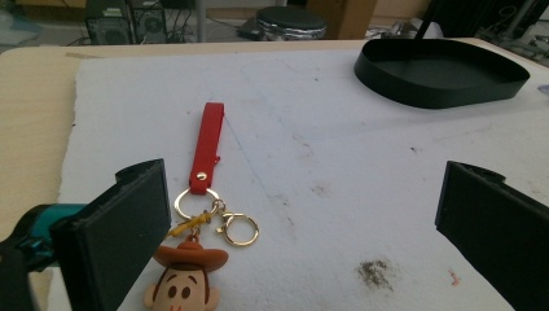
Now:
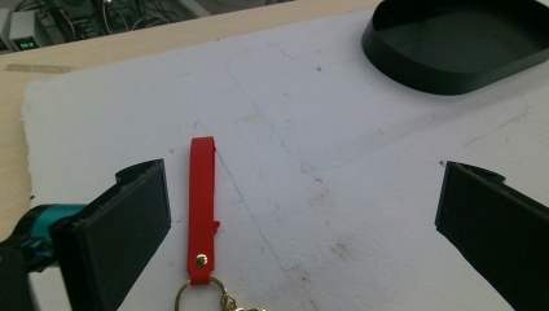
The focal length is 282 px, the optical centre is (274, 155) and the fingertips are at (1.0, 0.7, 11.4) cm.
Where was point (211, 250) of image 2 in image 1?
[210, 173]
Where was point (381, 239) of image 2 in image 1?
[354, 188]
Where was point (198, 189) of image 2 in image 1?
[206, 133]
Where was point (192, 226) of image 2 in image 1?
[197, 155]
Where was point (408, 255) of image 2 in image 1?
[376, 202]
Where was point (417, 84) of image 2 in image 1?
[398, 97]
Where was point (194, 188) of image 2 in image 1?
[203, 132]
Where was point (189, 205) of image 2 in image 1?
[197, 144]
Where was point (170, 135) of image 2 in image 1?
[189, 103]
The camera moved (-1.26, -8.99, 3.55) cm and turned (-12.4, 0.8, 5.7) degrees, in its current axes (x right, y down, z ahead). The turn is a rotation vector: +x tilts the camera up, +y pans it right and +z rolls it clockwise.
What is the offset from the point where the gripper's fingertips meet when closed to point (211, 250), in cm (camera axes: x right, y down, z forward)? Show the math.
In image 1: (210, 173)
Lens distortion: small
With the camera's turn undone = (210, 173) rotated by (12.4, -0.8, -5.7) degrees = (204, 118)
Disparity in y = 118 - 250 = -132 px
Pixels from centre = 118 - 155 = -37 px
Depth = (focal length * move down - pixels from centre * move ahead) / disparity = (282 * (-8.99) - (-37) * 3.55) / (-132) = (-2535.18 - (-131.35)) / (-132) = -2403.83 / (-132) = 18.2 cm
Right of the camera = (x - centre x) * depth / focal length = (211 - 274) * 18.2 / 282 = -4.1 cm
Down from the camera = (y - centre y) * depth / focal length = (250 - 155) * 18.2 / 282 = 6.1 cm
From the fingertips = (right, down, depth) - fingertips = (-4.1, 6.1, 18.2) - (1.0, 0.7, 11.4) = (-5.1, 5.4, 6.8) cm
If I closed now, would that point be between the fingertips? no
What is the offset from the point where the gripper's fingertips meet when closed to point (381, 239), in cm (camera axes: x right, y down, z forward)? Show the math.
In image 1: (354, 188)
Lens distortion: small
With the camera's turn undone = (354, 188) rotated by (12.4, -0.8, -5.7) degrees = (350, 119)
Disparity in y = 119 - 239 = -120 px
Pixels from centre = 119 - 155 = -36 px
Depth = (focal length * move down - pixels from centre * move ahead) / disparity = (282 * (-8.99) - (-36) * 3.55) / (-120) = (-2535.18 - (-127.8)) / (-120) = -2407.38 / (-120) = 20.1 cm
Right of the camera = (x - centre x) * depth / focal length = (381 - 274) * 20.1 / 282 = 7.6 cm
Down from the camera = (y - centre y) * depth / focal length = (239 - 155) * 20.1 / 282 = 6.0 cm
From the fingertips = (right, down, depth) - fingertips = (7.6, 6.0, 20.1) - (1.0, 0.7, 11.4) = (6.6, 5.3, 8.7) cm
If I closed now, would that point be between the fingertips? no
